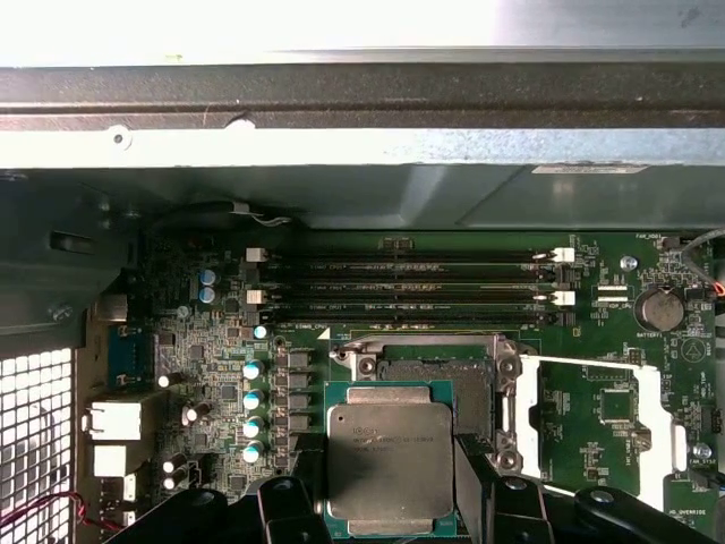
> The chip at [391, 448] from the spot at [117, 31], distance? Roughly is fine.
A string stretched from the chip at [391, 448] to the spot at [117, 31] would measure 273 mm.
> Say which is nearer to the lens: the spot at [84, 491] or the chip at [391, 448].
Comparing the spot at [84, 491] with the chip at [391, 448], the nearer to the camera is the chip at [391, 448].
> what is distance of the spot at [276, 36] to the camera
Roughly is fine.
The depth of the spot at [276, 36] is 253 mm.
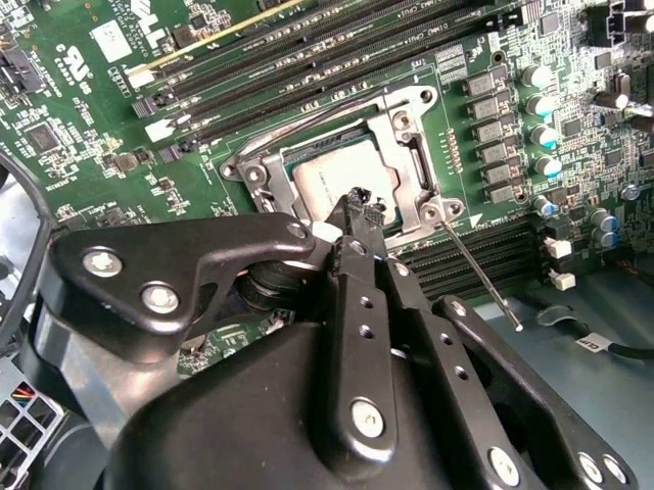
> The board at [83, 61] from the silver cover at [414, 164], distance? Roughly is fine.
A string stretched from the board at [83, 61] to the silver cover at [414, 164] would measure 148 mm.
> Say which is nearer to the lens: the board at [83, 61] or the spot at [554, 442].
Comparing the board at [83, 61] with the spot at [554, 442], the nearer to the camera is the spot at [554, 442].
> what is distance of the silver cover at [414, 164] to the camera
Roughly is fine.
The depth of the silver cover at [414, 164] is 181 mm.
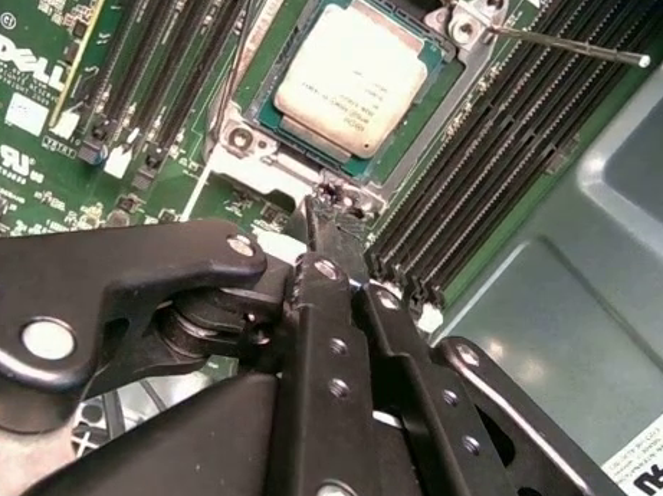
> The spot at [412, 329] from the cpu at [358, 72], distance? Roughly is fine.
A string stretched from the spot at [412, 329] to the cpu at [358, 72] would measure 105 mm.
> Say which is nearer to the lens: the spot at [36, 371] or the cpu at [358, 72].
Comparing the spot at [36, 371] with the cpu at [358, 72], the nearer to the camera is the spot at [36, 371].
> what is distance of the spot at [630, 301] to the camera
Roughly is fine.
The depth of the spot at [630, 301] is 173 mm.
